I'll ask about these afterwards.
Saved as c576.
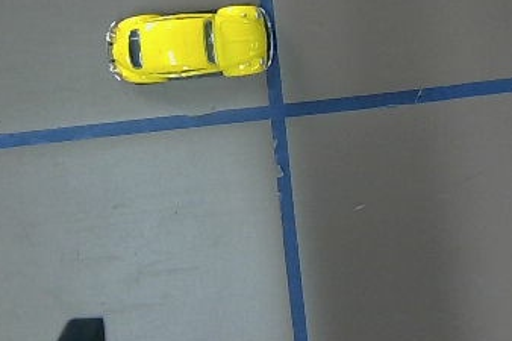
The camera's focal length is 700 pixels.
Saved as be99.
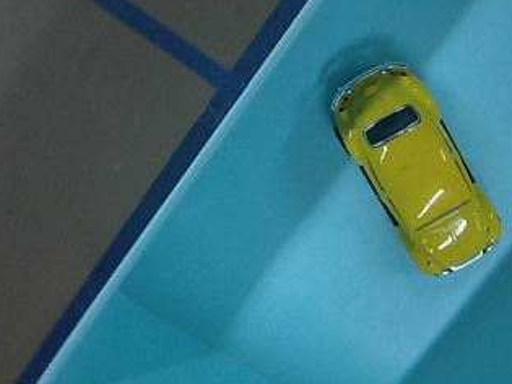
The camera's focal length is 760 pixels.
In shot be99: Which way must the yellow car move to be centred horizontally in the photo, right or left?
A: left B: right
A
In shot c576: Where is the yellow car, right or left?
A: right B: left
B
